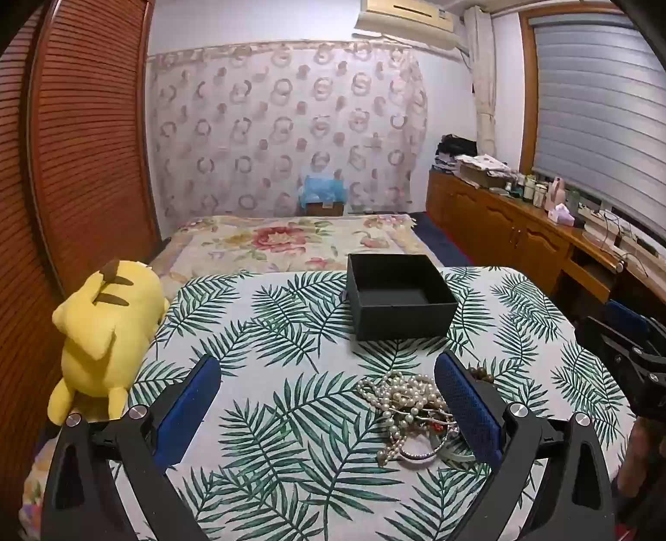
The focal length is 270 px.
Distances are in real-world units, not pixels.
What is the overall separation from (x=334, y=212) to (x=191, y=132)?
4.482ft

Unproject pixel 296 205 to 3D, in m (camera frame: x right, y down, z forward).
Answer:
(-0.307, -0.558, 2.204)

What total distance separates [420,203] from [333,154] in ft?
3.063

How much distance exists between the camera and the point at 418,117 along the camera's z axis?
6.401 ft

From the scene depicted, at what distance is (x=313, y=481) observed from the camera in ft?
0.567

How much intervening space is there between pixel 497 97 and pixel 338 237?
1.936 m

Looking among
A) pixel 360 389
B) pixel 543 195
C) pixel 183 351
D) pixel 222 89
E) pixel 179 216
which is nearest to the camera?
pixel 360 389

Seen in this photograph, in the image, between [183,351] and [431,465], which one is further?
[183,351]

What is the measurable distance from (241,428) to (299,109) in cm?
216.6

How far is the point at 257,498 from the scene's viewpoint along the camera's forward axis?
15.2cm

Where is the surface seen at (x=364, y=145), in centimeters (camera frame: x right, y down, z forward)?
(26.3, -104.7, 204.9)

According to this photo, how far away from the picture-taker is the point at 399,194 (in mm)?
2255

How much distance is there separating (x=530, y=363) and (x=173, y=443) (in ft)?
1.309

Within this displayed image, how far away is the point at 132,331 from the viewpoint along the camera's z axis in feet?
1.515

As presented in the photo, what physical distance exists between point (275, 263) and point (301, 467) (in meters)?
0.928

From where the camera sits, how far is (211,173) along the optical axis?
6.300 feet

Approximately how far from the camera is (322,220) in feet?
4.865

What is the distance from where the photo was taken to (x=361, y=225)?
1.457 m

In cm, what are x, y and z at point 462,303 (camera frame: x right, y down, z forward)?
(21.0, 5.1, 39.3)

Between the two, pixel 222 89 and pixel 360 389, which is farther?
pixel 222 89

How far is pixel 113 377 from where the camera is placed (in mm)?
363

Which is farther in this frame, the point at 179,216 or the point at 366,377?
the point at 179,216

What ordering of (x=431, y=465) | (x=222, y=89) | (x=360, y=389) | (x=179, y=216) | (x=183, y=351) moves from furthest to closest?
(x=179, y=216) > (x=222, y=89) > (x=183, y=351) > (x=360, y=389) > (x=431, y=465)
